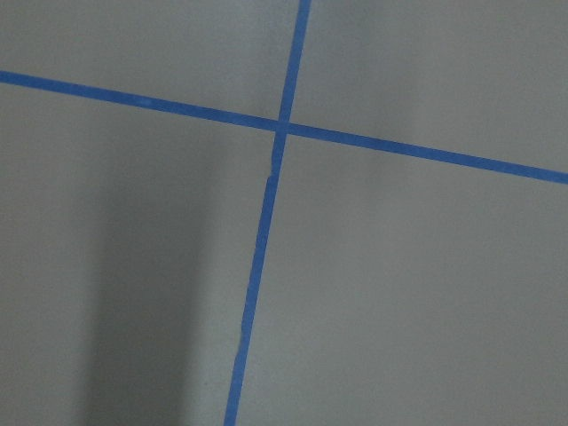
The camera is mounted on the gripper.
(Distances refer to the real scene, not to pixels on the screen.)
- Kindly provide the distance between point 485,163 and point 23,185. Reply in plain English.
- Somewhere around 40.5 cm.
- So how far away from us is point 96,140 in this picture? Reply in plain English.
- Estimated at 35.0 cm.
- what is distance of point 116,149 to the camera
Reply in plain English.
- It's about 35.2 cm away.
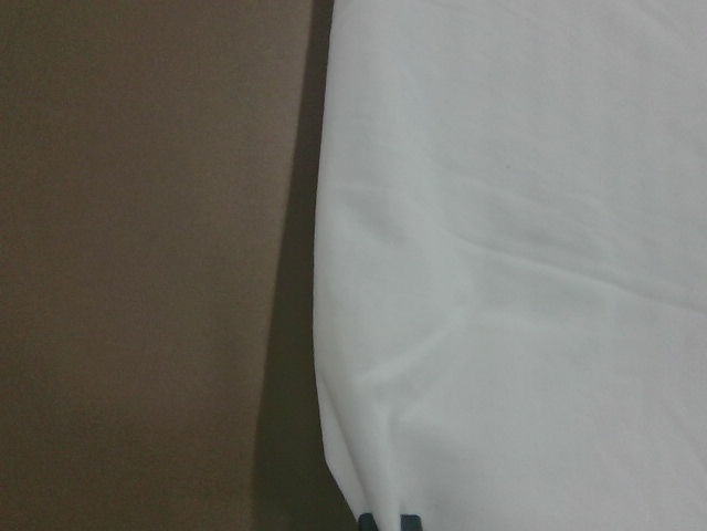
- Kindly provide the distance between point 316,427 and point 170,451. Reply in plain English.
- Somewhere around 4.4 cm.
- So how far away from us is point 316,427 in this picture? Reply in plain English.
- Estimated at 16.4 cm.
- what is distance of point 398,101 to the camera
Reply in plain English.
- It's about 19.7 cm away.
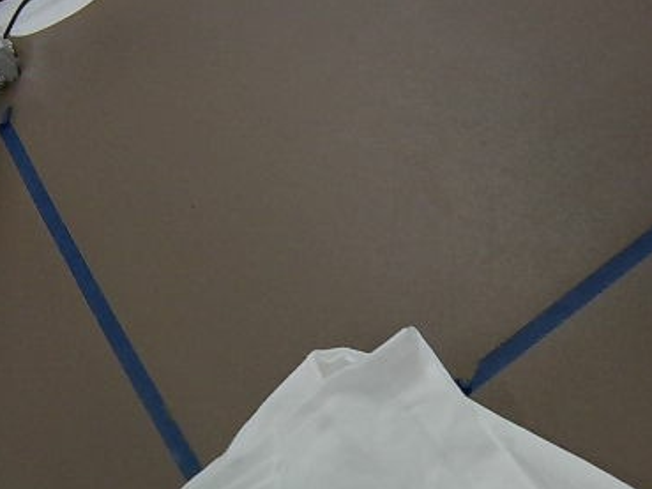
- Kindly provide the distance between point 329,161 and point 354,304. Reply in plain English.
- Somewhere around 9.2 cm.
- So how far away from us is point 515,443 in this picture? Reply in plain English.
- Estimated at 34.1 cm.
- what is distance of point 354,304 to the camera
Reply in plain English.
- It's about 40.6 cm away.
